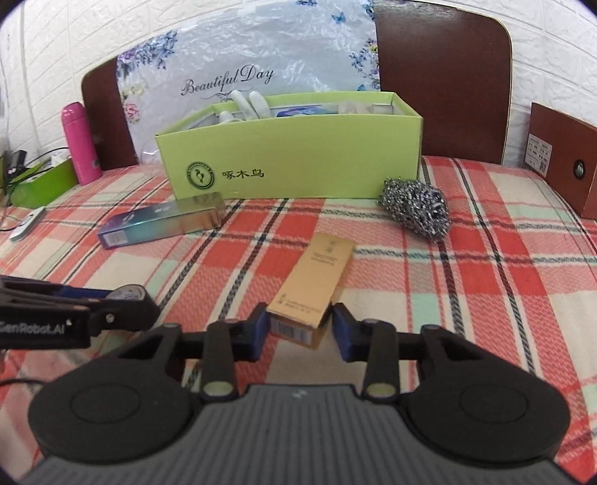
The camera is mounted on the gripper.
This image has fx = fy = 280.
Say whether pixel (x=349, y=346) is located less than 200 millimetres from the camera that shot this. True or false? True.
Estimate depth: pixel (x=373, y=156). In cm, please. The camera sees pixel (x=373, y=156) at a depth of 24.4 centimetres.
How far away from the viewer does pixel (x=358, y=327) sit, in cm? Measured from the camera, pixel (x=358, y=327) is 10.1 centimetres away.
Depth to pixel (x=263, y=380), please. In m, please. Seen from the camera, pixel (x=263, y=380) lies at a depth of 0.136 metres.
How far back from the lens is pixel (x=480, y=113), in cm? From the viewpoint of this photo, pixel (x=480, y=113) is 31.3 centimetres away.
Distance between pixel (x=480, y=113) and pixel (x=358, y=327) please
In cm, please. The real-world distance between pixel (x=480, y=113) and pixel (x=358, y=327) is approximately 39.4 centimetres.
